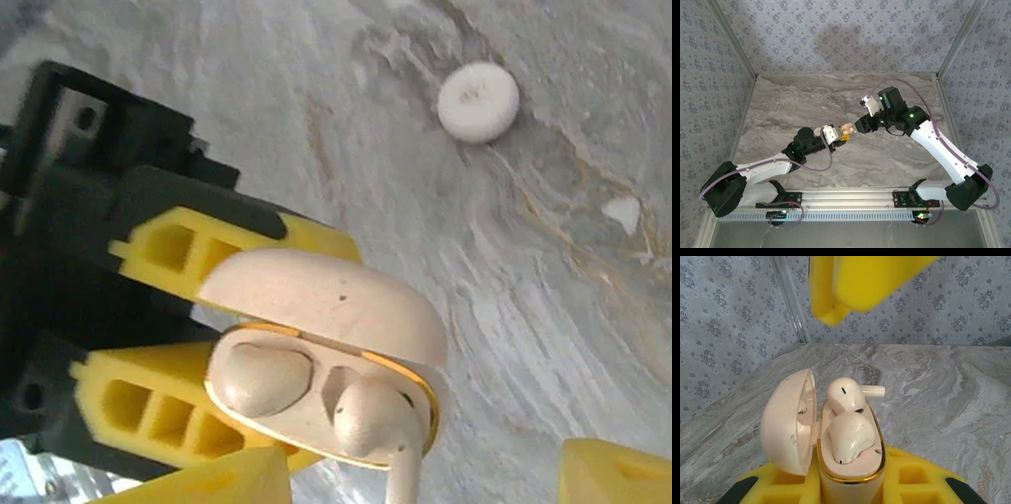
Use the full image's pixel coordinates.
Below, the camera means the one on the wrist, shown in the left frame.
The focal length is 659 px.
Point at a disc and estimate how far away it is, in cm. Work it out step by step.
Location: (478, 101)
Edges: (437, 103), (520, 103)
Size in the image = 520 - 437 = 83 px
Real size: about 4.9 cm
Distance from the camera = focal length * real size / size in the image = 659 * 4.9 / 83 = 38.9 cm
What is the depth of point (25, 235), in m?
0.15
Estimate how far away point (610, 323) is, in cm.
33.8
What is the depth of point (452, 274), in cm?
37.7
